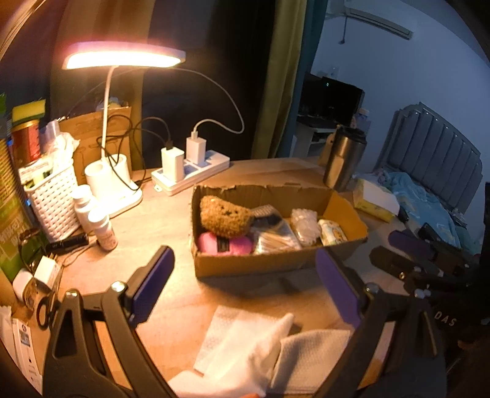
Question: Sweeping the desk lamp farther from the brown plush: fingers go on which side of the desk lamp, left or right, in the camera view?
A. right
B. left
Answer: A

Question: Starting at the desk lamp and applying the offset to the brown plush twice, on which side of the brown plush do you land, left or right?
A. left
B. right
Answer: B

Question: In photo terms, if a rope tied to the cardboard box located at (330, 206) is pulled rightwards, does the cardboard box located at (330, 206) move away from the centre or toward the centre?
A. away from the centre
B. toward the centre
Answer: A

